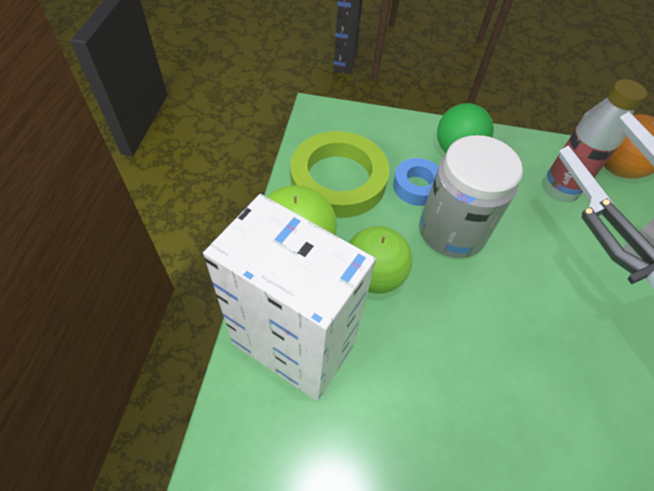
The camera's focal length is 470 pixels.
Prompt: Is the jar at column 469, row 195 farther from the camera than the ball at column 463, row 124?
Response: no

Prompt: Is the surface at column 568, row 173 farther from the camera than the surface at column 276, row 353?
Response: yes

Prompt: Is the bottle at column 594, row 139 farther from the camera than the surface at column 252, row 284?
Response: yes

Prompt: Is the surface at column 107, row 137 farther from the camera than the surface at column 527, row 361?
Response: yes

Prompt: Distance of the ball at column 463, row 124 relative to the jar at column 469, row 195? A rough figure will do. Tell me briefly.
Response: Close to 148 millimetres.

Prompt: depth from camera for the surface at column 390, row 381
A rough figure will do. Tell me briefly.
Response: Estimated at 431 millimetres.

